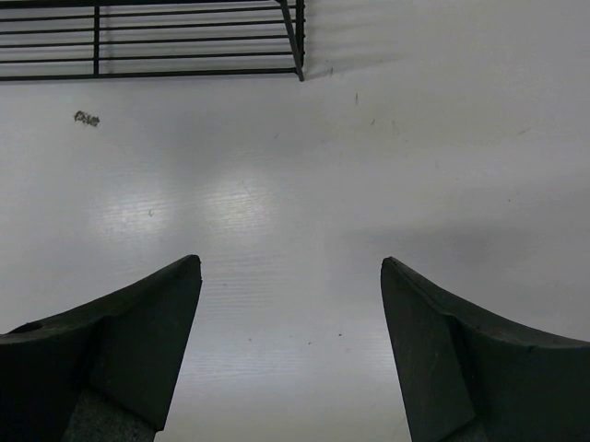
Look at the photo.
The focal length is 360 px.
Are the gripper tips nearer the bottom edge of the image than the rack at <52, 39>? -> Yes.
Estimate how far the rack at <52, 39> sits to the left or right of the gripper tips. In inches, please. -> Left: 10.4in.
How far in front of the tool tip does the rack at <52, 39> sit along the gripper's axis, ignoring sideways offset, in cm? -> 30.8cm.
